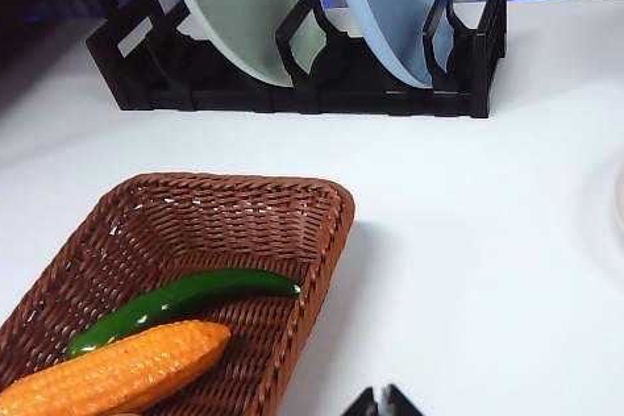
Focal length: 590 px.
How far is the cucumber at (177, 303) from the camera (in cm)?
37.3
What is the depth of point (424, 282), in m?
0.435
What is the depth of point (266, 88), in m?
0.605
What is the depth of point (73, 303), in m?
0.397
